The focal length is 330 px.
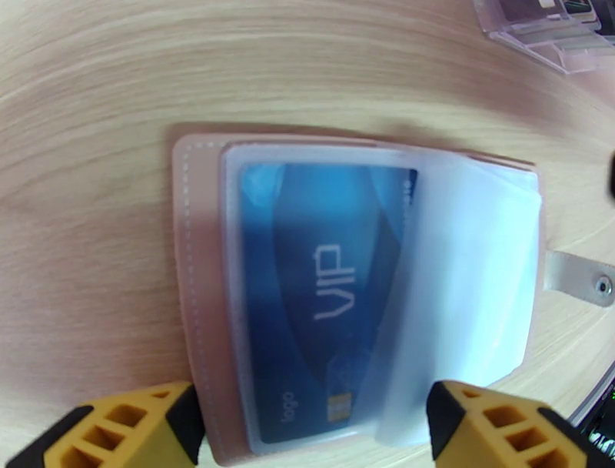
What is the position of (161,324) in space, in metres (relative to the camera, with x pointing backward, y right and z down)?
(-0.086, -0.044, 0.025)

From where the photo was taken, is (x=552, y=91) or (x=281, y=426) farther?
(x=552, y=91)

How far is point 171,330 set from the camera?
0.087 meters

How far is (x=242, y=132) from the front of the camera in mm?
87

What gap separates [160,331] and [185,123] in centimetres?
6.1

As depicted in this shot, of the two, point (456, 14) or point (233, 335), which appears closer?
point (233, 335)

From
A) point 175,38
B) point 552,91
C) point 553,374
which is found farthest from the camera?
point 553,374

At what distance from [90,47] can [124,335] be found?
9.3 cm

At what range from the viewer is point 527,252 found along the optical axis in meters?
0.122

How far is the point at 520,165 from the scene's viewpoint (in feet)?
0.402

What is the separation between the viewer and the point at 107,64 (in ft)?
0.236

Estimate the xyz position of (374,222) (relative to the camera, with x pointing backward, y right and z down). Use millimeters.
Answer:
(-89, 18, -5)

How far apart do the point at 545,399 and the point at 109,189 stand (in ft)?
0.911

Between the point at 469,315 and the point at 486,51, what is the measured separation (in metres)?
0.117

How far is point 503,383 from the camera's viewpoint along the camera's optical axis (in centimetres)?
13.7

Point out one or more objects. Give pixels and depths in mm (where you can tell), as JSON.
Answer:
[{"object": "clear rack", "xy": [553, 38]}, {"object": "blue credit card", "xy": [324, 293], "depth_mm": 87}, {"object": "clear sleeve", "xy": [238, 231]}]

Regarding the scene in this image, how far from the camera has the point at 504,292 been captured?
0.108m

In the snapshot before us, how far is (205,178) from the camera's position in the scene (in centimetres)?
8.0
